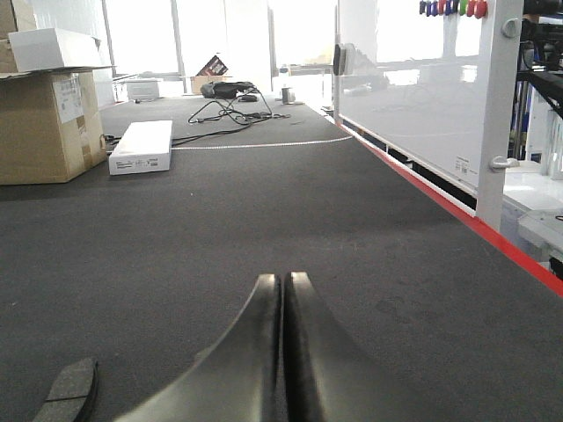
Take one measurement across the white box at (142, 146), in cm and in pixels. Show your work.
True size ≈ 13.9 cm
Endpoints: (114, 149), (170, 145)
Apparent size = √((170 − 114)² + (149 − 145)²) = 56 px
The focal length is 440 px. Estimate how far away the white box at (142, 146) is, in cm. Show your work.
Depth = focal length × true size / apparent size = 440 × 13.9 / 56 = 109.2 cm
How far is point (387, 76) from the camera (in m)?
1.19
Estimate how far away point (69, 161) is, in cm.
101.2
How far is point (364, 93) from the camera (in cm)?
142.5
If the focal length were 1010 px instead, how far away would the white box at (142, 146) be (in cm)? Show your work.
Depth = focal length × true size / apparent size = 1010 × 13.9 / 56 = 250.7 cm
